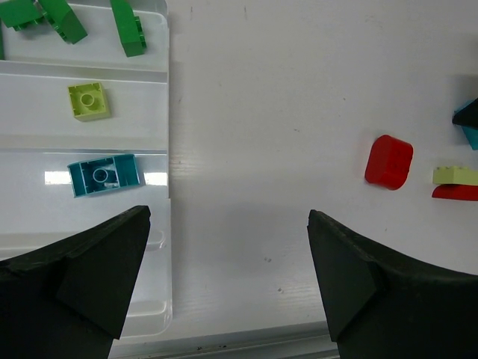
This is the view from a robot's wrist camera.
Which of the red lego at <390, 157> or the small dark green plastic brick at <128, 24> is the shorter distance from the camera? The small dark green plastic brick
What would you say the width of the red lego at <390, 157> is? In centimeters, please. ~4.6 centimeters
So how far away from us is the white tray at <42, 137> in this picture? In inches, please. ~11.8 inches
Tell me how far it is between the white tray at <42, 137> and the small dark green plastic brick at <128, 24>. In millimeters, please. ~146 millimeters
